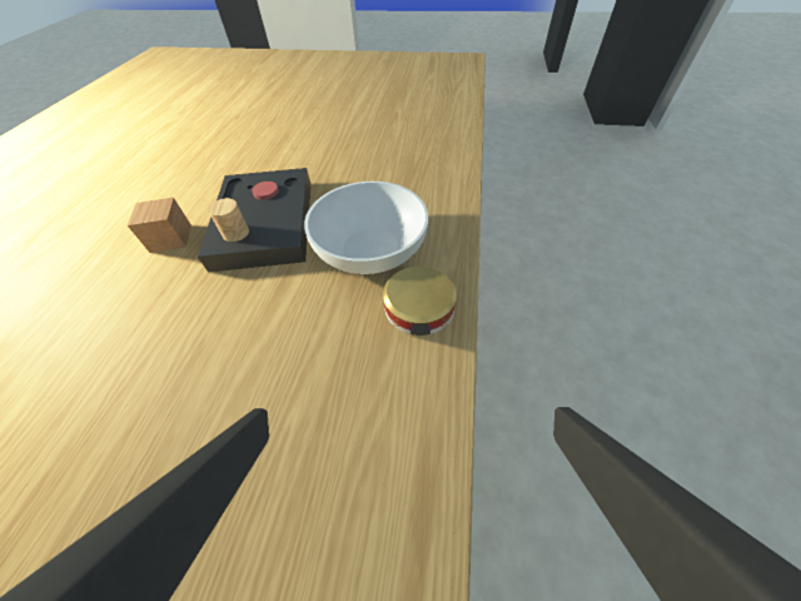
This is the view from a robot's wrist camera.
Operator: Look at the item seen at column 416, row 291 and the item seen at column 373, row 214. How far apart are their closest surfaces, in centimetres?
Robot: 0.9 centimeters
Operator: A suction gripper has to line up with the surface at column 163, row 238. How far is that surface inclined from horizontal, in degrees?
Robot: 90°
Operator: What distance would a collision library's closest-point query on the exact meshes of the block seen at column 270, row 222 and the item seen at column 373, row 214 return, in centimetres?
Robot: 1.5 centimeters
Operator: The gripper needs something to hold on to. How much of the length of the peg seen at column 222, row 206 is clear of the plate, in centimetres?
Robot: 4.4 centimeters
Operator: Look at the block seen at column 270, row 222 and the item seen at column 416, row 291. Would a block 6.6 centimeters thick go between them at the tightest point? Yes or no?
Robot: yes
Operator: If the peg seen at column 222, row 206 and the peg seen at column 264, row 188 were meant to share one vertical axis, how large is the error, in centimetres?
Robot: 9.5 centimeters
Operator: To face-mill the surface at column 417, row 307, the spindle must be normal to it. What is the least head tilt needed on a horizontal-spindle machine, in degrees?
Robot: 90°
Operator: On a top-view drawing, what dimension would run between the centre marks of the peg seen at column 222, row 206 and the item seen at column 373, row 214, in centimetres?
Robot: 18.4 centimeters
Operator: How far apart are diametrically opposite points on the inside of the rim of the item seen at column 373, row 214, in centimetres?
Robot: 15.3 centimeters
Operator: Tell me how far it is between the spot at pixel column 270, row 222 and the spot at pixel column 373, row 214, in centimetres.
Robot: 14.7 centimeters
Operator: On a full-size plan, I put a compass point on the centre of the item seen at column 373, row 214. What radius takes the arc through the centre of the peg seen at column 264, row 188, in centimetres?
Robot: 19.0 centimeters
